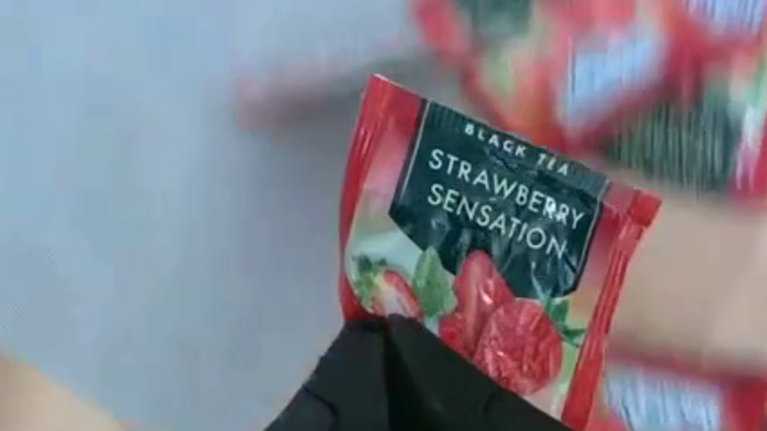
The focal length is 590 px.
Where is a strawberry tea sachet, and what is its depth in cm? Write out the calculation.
Location: (489, 231)
Edges: (342, 193), (612, 311)
Span in the image = √((612 - 342)² + (311 - 193)²) = 295 px
Real span ≈ 6.2 cm
Distance from the camera = focal length · real span / span in the image = 590 · 6.2 / 295 = 12.4 cm
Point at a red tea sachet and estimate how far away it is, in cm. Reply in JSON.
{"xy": [551, 15], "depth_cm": 17.3}
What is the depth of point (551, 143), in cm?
16.9
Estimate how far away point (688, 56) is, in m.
0.173
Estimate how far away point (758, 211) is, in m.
0.175
